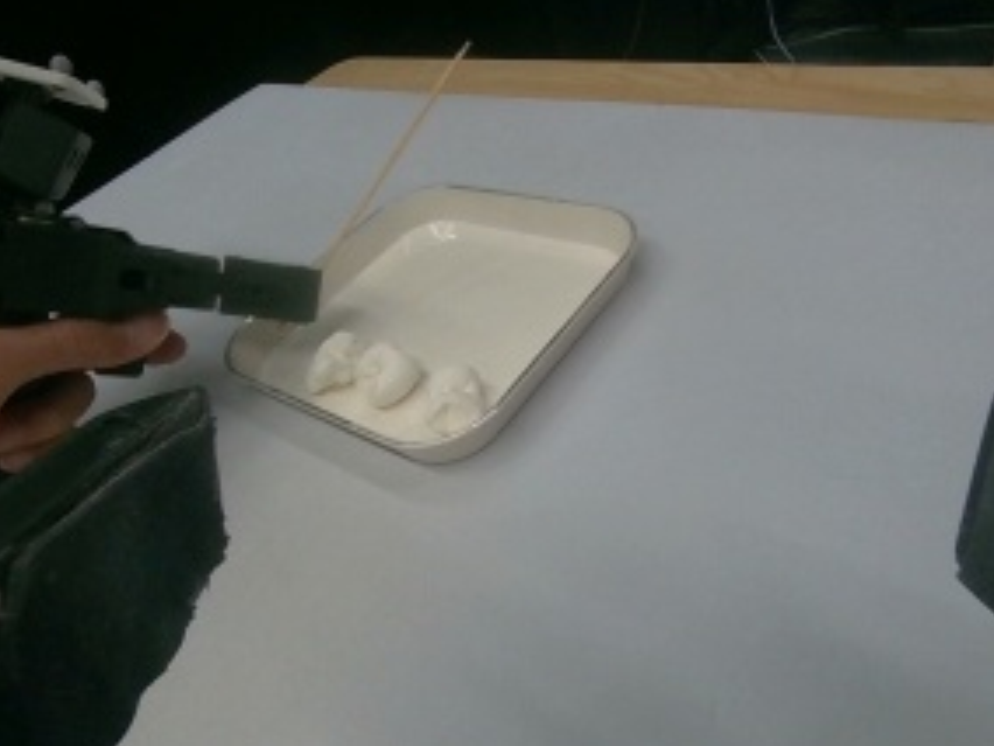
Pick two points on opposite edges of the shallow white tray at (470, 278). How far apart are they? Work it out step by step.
Actual span ~ 14.4 cm
Opposite edges: (330, 418), (548, 200)
Span in pixels = sqrt((548 - 330)**2 + (418 - 200)**2) = 308 px
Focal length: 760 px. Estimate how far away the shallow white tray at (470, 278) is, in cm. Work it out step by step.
Depth = focal length * actual span / span in pixels = 760 * 14.4 / 308 = 35.5 cm
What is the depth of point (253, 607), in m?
0.26
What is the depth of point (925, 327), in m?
0.26
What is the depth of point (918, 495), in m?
0.22
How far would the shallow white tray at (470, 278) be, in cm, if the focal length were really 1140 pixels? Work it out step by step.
Depth = focal length * actual span / span in pixels = 1140 * 14.4 / 308 = 53.3 cm
